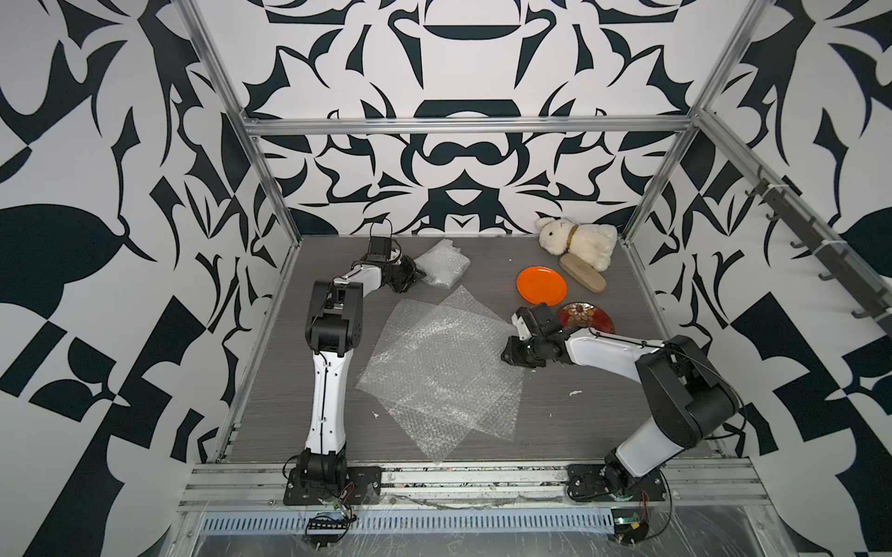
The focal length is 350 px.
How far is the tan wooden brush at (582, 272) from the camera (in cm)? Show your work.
Physical size ≈ 16.9 cm
Opposite edges: (559, 256), (606, 287)
Size in pixels = √((606 − 559)² + (287 − 256)²) = 56 px
Distance = focal length × physical size / size in pixels = 350 × 16.9 / 56 = 105.6 cm
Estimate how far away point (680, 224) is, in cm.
100.9
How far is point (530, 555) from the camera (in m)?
0.688
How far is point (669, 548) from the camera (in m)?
0.691
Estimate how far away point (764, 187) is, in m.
0.701
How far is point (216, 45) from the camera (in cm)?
80.8
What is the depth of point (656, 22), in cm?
77.4
